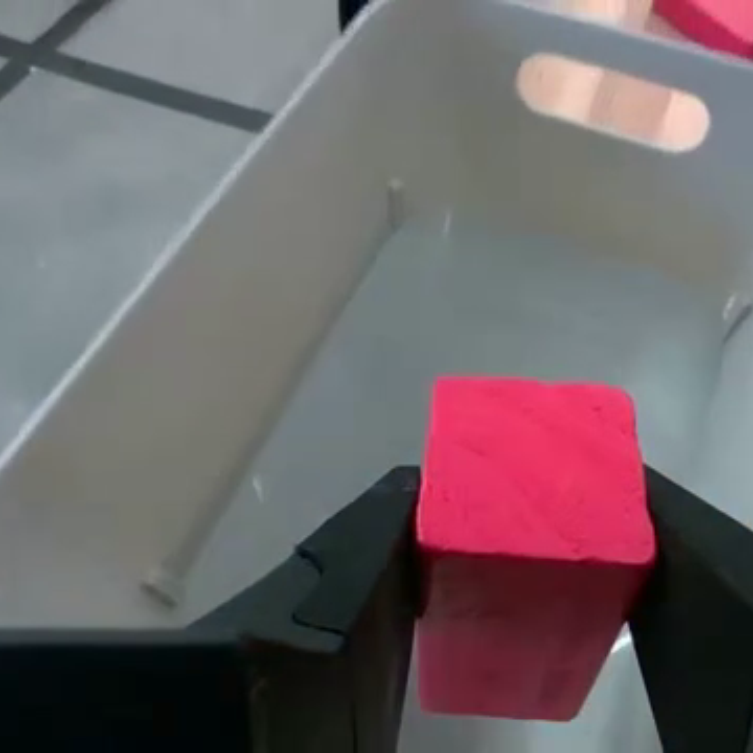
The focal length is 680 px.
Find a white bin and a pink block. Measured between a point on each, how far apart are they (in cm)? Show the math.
White bin: pixel (411, 272), depth ~ 23.5 cm
Pink block: pixel (532, 521), depth ~ 8.4 cm
Difference in the image plane ~ 6.1 cm
Depth difference = 23.5 - 8.4 = 15.1 cm
Straight-line distance = sqrt(difference in the image plane**2 + depth difference**2) = sqrt(6.1**2 + 15.1**2) = 16.3 cm
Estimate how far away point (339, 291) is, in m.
0.220
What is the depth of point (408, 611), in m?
0.089
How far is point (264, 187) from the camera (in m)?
0.160
